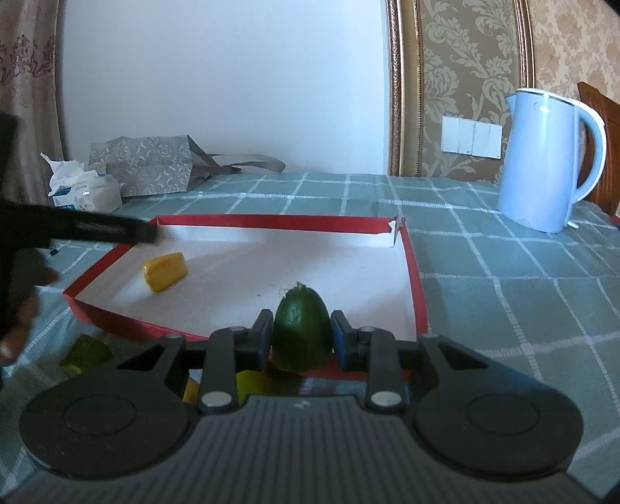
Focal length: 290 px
Which is further off, the tissue pack at (83,186) or the point at (495,295)?
the tissue pack at (83,186)

Relative to the camera, is the grey patterned bag at (147,165) nearer than the point at (255,471)? Return a boolean.
false

how far is it the tissue pack at (83,186) to the red-rimmed white tray at (279,222)
A rough figure will do.
16 inches

Distance between the point at (455,331) and the grey patterned bag at (147,165) please
A rough figure will do.
24 inches

Which is nearer in depth, the red-rimmed white tray at (279,222) or the point at (229,85)?
the red-rimmed white tray at (279,222)

Where along the depth axis is the point at (101,229), counting from the camera? A rough figure will do.
6 inches

How far does the point at (147,198) sit from the point at (255,471)? A rough figure will do.
24 inches

How far is the point at (101,229) located from the point at (142,333)? A rough figure will do.
3 inches

